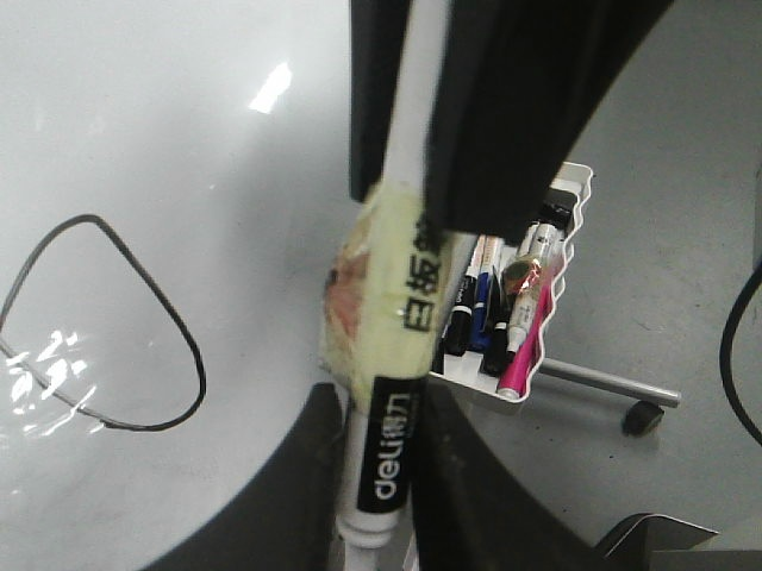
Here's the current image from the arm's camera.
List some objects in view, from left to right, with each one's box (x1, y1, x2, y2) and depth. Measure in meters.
1. white plastic basket: [431, 162, 593, 413]; 0.421 m
2. blue marker: [469, 237, 504, 352]; 0.456 m
3. pink marker: [496, 283, 550, 400]; 0.406 m
4. black caster wheel: [622, 401, 664, 437]; 1.118 m

